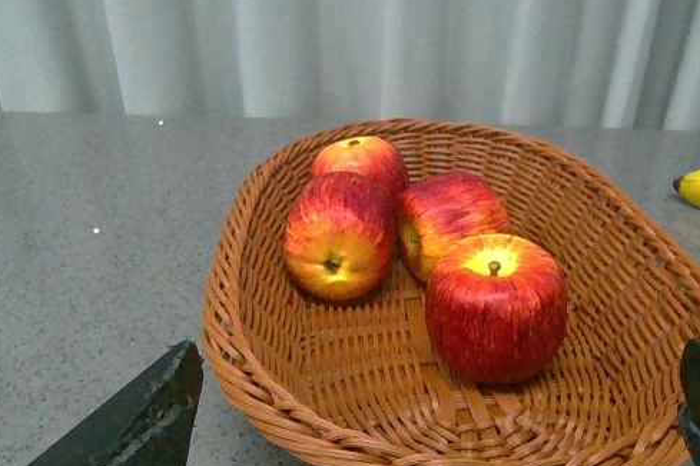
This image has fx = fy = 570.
[INFO] object width the apples: 6.3 cm
[INFO] lens-to-apples distance: 24.4 cm
